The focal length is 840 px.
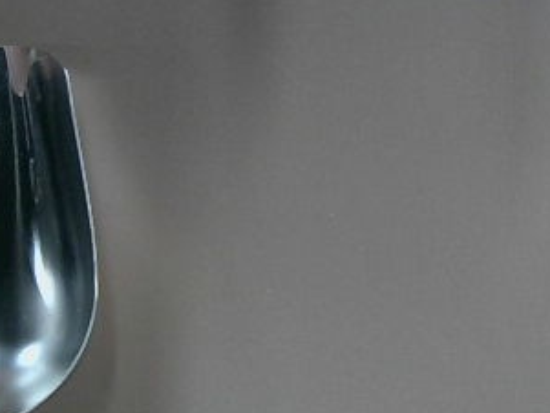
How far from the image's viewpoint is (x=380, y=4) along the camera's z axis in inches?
13.63

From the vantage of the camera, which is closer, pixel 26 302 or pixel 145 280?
pixel 26 302

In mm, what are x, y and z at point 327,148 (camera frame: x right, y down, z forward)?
(22, -24, 348)

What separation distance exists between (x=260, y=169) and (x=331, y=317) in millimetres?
68

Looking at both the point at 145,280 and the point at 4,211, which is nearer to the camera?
the point at 4,211

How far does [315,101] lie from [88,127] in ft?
0.304

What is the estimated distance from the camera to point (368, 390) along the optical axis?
1.144 ft

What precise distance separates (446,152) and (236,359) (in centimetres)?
12.2

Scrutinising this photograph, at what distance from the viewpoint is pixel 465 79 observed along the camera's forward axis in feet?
1.134

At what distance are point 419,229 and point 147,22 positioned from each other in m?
0.139

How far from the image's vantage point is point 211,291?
35.0cm

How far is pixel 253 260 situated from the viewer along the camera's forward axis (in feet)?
1.145

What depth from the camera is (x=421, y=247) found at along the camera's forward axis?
1.139 ft

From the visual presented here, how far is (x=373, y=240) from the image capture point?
34.8 centimetres

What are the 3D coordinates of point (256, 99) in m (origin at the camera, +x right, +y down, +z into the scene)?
(-0.007, -0.044, 0.348)

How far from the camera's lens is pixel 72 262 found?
32.7cm

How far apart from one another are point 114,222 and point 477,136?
0.504ft

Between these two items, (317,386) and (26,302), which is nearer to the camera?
(26,302)

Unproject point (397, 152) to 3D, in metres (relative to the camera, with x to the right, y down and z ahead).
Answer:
(0.051, -0.022, 0.347)

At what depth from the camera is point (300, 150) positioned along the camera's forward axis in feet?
1.141

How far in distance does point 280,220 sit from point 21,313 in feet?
0.350
